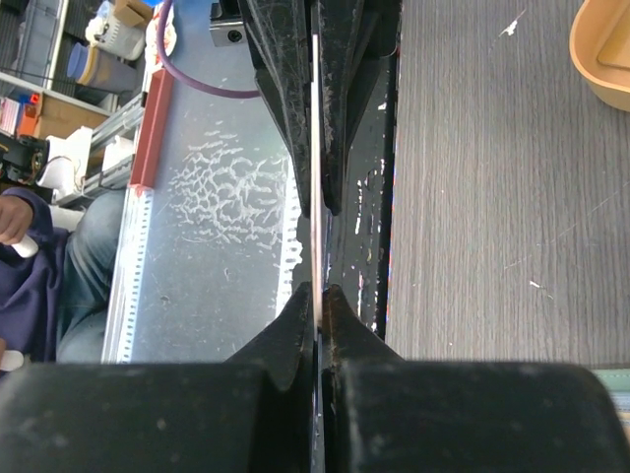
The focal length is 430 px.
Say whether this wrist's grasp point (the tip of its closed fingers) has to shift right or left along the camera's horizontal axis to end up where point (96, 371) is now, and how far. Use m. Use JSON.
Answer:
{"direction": "left", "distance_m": 0.019}

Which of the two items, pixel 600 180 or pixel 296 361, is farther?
pixel 600 180

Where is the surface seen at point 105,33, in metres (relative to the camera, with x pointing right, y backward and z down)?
(-1.518, -3.128, -1.477)

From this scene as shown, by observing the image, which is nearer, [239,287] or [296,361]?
[296,361]

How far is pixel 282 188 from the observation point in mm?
465

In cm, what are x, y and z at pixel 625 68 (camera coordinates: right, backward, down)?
(18.5, -24.7, -10.0)

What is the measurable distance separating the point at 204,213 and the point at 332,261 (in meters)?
0.248

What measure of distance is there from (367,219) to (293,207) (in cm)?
9.9

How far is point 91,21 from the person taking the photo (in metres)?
3.212

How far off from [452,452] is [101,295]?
44.22 inches

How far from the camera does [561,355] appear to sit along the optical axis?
25.0cm

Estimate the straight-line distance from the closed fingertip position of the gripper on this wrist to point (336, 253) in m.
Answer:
0.246

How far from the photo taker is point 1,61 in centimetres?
310.6

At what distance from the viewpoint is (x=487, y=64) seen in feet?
1.050

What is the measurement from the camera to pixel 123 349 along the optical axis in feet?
2.242

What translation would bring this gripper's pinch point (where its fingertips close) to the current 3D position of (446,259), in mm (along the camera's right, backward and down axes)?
(97, -167, -3)

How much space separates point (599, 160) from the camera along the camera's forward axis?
0.254m

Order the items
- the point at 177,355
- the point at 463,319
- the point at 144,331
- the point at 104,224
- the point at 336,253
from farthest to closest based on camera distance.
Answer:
the point at 104,224 > the point at 144,331 > the point at 177,355 > the point at 336,253 > the point at 463,319

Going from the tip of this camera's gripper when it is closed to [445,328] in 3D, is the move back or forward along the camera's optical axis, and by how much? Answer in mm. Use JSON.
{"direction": "forward", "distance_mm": 157}

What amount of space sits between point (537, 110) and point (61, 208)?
3.751 ft

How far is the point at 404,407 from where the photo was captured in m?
0.031

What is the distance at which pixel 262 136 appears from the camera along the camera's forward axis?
0.511 meters

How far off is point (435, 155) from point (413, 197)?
38mm

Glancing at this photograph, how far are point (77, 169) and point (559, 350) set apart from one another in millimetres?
962

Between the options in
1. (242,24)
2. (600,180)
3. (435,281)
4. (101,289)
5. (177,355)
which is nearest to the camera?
(242,24)

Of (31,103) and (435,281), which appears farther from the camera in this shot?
(31,103)

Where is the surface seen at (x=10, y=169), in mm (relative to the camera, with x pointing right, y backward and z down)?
(-636, -901, -139)
